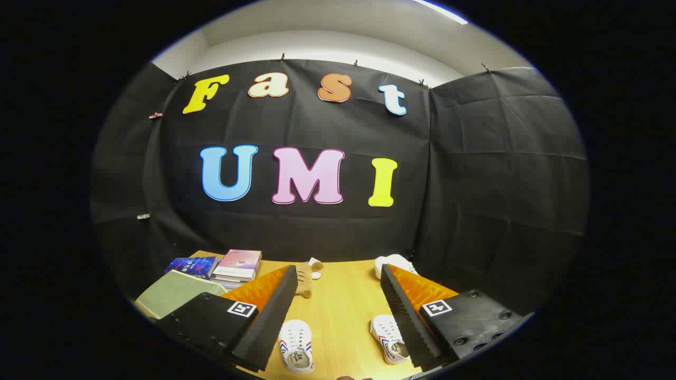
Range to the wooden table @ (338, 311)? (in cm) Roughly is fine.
Somewhere near 44 cm.

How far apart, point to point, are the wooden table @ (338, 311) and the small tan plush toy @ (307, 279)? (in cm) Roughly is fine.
I get 19 cm.

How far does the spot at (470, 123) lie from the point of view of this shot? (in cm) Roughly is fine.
Around 70 cm.

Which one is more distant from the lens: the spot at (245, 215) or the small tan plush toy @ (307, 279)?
The spot at (245, 215) is further away.

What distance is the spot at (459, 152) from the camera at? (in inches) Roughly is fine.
Close to 32 in.

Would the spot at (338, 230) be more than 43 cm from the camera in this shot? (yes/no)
Yes

